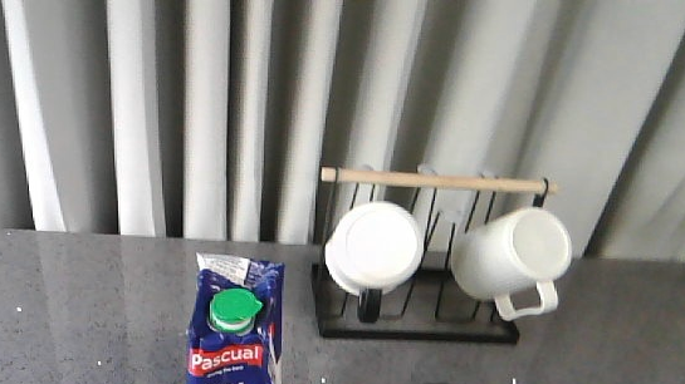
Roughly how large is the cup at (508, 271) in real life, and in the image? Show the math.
Actual size ~ 11.6 cm
Opposite edges: (467, 291), (570, 243)
Size in the image = sqrt((570 - 467)**2 + (291 - 243)**2) = 114 px
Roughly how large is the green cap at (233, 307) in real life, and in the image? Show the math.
Actual size ~ 3.3 cm
Opposite edges: (220, 330), (245, 289)
Size in the image = sqrt((245 - 220)**2 + (330 - 289)**2) = 48 px
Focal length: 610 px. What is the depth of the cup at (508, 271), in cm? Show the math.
Depth = focal length * actual size / size in the image = 610 * 11.6 / 114 = 62.1 cm
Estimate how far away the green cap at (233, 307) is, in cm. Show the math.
Depth = focal length * actual size / size in the image = 610 * 3.3 / 48 = 41.9 cm
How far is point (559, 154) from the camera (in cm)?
79.0
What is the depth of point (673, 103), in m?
0.76
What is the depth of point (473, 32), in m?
0.69
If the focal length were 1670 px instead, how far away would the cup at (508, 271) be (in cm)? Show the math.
Depth = focal length * actual size / size in the image = 1670 * 11.6 / 114 = 169.9 cm
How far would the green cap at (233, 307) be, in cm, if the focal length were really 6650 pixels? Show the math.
Depth = focal length * actual size / size in the image = 6650 * 3.3 / 48 = 457.2 cm
